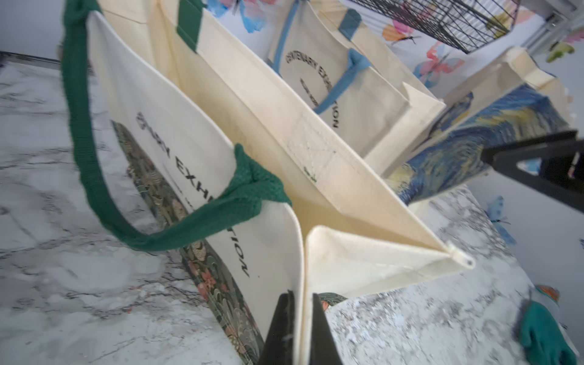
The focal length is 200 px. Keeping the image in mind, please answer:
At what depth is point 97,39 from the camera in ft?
0.526

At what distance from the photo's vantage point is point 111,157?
33.1 cm

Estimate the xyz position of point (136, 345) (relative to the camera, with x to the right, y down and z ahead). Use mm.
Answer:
(-182, 171, 234)

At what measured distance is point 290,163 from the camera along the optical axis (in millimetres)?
164

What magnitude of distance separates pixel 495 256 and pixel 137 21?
831mm

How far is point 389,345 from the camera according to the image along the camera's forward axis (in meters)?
0.332

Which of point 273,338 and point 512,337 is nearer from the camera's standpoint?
point 273,338

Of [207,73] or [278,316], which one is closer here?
[278,316]

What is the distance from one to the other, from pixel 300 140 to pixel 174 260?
10.10 inches

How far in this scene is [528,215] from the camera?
1.900 feet

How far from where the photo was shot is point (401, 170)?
0.490 metres

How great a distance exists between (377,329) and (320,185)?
314 millimetres

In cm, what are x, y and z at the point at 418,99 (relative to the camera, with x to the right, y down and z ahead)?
(16.0, -10.4, 26.4)

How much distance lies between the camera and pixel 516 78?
312mm

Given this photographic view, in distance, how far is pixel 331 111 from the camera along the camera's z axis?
323 millimetres

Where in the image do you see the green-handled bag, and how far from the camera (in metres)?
(177,142), 0.149 metres

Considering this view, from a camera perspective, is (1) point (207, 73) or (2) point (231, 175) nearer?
(2) point (231, 175)

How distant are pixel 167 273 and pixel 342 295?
252mm
